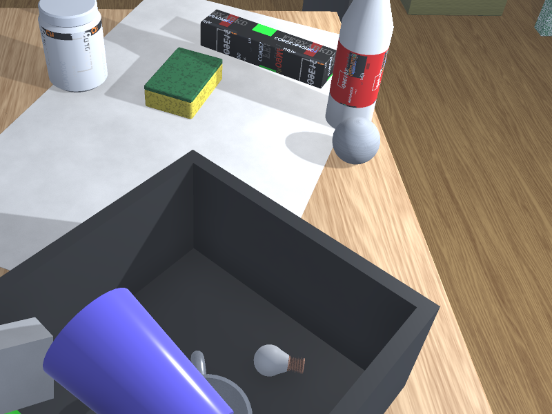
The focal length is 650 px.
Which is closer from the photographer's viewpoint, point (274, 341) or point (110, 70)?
point (274, 341)

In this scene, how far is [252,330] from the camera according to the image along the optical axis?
60.6 cm

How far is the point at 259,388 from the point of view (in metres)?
0.565

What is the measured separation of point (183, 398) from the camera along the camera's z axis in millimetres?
406

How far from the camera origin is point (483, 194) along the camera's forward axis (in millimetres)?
1891

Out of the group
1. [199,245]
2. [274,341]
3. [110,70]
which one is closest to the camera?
[274,341]

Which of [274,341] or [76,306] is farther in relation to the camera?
[274,341]

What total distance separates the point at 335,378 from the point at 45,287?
0.259 metres

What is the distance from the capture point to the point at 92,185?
724mm

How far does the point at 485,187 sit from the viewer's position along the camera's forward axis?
1.916 meters

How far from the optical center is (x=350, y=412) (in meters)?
0.429

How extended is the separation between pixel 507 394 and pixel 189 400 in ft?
3.978

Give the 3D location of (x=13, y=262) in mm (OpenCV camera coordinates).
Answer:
(-258, 55, 640)

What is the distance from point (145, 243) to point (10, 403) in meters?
0.184

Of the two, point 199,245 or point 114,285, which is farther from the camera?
point 199,245

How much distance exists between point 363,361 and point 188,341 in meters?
0.158

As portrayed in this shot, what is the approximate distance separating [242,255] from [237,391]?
16.4 centimetres

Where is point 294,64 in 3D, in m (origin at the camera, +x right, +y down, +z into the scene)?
(0.025, -0.194, 0.886)

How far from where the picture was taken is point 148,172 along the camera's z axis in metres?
0.746

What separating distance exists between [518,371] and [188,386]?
125.7cm

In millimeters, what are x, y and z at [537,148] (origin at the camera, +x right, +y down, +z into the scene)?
(831, -187, 2069)

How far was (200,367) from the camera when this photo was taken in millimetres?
498

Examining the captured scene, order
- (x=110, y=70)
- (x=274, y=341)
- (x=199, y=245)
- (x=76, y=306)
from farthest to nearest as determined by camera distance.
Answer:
(x=110, y=70)
(x=199, y=245)
(x=274, y=341)
(x=76, y=306)
